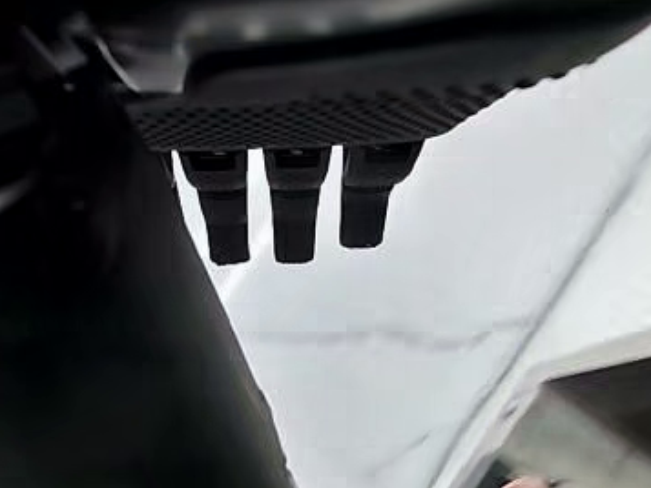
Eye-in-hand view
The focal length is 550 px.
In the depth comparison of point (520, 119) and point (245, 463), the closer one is point (245, 463).
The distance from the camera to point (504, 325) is 61.6 cm.
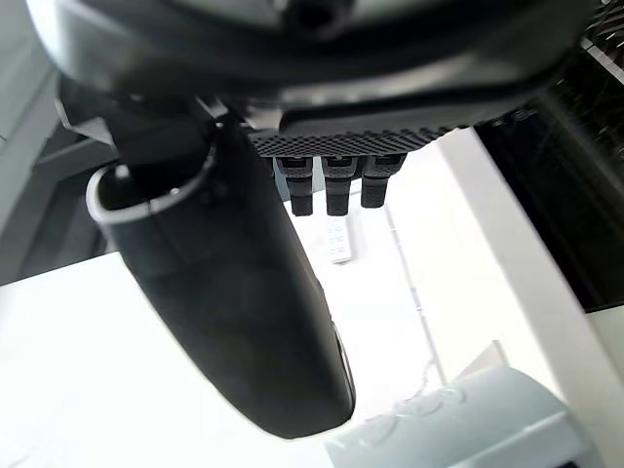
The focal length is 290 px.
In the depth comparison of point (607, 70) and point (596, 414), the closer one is point (596, 414).
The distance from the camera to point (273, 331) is 6.0 cm.
